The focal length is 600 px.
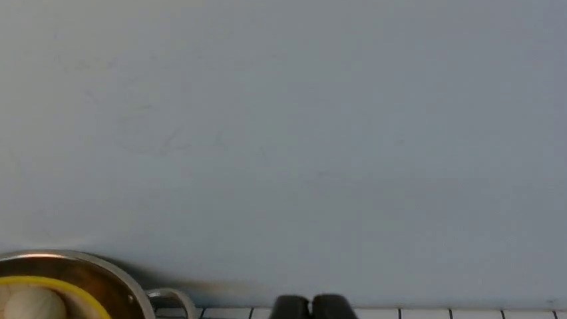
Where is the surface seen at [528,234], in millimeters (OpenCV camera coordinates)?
(185, 56, 453)

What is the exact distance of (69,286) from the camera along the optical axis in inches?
19.97

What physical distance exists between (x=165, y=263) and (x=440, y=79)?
0.958 feet

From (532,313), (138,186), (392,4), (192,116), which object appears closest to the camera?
(392,4)

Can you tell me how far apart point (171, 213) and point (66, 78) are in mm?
135

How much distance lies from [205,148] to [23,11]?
0.146m

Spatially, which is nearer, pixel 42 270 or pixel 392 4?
pixel 392 4

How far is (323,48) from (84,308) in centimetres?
29.9

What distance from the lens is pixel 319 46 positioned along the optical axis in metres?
0.376

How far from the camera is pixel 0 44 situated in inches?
15.98

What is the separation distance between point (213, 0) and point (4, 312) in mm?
335

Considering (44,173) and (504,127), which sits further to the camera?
(44,173)

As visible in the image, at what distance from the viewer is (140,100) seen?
418mm

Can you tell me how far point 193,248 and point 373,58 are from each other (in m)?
0.235

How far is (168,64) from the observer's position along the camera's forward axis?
397 mm

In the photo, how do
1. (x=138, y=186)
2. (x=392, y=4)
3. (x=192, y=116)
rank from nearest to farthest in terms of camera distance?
(x=392, y=4), (x=192, y=116), (x=138, y=186)

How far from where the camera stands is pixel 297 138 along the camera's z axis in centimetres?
42.0

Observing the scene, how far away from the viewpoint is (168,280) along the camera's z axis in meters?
0.551

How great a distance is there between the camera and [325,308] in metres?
0.107

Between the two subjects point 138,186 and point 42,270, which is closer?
point 138,186

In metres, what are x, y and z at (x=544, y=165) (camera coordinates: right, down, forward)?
(0.178, 0.004, 0.411)

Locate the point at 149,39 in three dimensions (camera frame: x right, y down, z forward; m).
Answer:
(-0.085, -0.076, 0.388)

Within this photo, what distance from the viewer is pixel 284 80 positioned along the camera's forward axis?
39.4 cm
